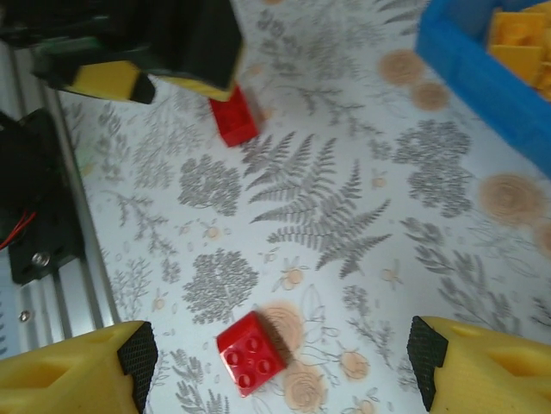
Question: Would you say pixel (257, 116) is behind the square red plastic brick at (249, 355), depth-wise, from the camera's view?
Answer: yep

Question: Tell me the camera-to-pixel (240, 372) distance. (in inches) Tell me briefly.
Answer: The depth is 8.8 inches.

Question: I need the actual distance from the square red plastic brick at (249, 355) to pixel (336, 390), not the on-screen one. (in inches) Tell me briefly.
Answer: Close to 2.5 inches.

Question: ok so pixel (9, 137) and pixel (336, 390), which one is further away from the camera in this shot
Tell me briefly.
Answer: Looks like pixel (9, 137).

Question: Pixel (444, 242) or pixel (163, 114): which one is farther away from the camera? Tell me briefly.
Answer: My answer is pixel (163, 114).

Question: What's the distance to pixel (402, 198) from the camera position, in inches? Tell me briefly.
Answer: The camera is 10.2 inches from pixel (402, 198).

